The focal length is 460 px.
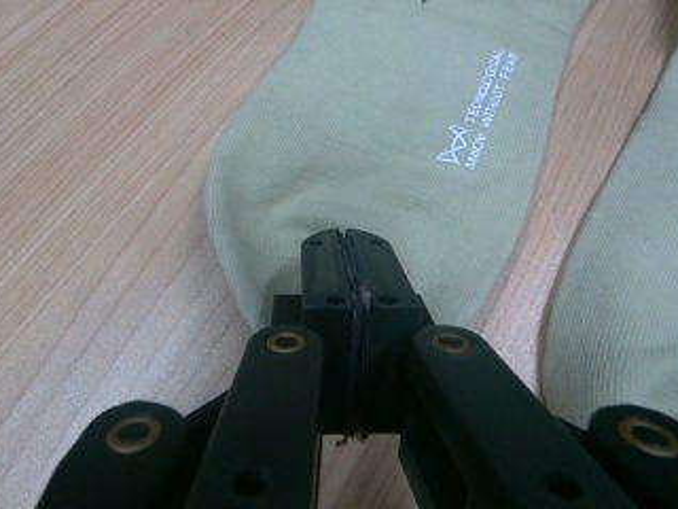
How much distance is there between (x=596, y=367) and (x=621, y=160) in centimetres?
5.9

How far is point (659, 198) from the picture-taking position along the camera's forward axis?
12.3 centimetres

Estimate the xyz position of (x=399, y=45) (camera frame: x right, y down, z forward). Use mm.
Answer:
(18, -64, 142)

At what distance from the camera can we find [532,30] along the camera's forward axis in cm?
14.6

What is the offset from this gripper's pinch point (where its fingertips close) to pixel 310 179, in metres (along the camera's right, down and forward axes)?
(-0.006, -0.025, -0.005)

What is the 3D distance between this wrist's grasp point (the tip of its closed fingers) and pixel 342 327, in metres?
0.039

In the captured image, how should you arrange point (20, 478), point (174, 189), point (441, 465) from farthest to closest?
1. point (174, 189)
2. point (20, 478)
3. point (441, 465)

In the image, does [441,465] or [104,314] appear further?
[104,314]

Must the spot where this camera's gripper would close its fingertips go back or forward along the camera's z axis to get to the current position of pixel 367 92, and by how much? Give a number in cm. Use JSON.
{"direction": "forward", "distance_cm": 2.0}

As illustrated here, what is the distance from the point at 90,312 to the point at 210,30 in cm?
9.7

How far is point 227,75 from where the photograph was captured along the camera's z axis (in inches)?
5.50

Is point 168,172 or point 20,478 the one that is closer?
point 20,478

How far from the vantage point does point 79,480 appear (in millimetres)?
48

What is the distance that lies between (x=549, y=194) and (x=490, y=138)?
0.071ft

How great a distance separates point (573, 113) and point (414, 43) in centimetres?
5.0

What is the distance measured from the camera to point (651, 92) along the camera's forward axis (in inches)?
5.44

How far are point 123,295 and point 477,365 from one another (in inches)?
3.46

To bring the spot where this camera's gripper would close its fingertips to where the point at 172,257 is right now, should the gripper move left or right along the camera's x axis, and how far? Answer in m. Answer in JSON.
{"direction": "left", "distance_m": 0.043}

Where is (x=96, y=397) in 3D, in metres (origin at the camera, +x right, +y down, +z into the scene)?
(-0.058, 0.034, 0.104)

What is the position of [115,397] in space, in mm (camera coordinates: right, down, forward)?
(-53, 34, 104)

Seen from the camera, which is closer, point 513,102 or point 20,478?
point 20,478

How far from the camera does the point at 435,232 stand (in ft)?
0.395

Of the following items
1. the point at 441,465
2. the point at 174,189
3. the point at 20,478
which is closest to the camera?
the point at 441,465

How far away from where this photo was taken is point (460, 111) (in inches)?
5.29

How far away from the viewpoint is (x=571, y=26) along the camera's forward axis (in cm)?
14.6

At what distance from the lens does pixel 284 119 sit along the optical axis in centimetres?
11.6
